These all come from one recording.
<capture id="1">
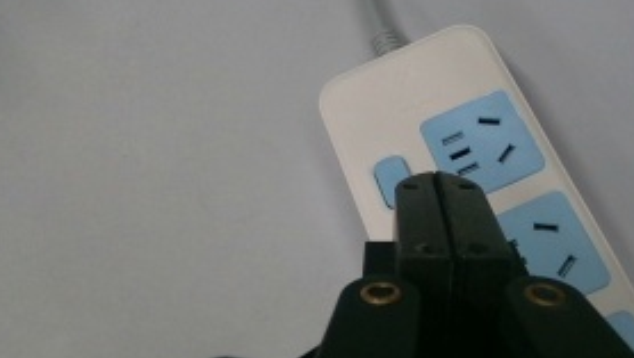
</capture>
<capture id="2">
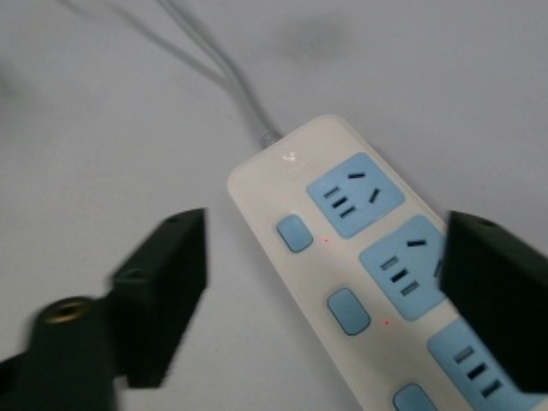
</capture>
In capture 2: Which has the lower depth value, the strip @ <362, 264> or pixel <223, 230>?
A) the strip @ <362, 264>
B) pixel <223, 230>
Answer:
A
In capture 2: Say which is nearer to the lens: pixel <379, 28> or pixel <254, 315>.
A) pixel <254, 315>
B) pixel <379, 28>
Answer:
A
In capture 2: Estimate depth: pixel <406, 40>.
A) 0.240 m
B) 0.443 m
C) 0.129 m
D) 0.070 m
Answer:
A
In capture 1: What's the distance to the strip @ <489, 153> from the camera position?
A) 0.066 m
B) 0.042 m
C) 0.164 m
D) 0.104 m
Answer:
C
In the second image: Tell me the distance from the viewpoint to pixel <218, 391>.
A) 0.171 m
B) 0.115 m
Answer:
A
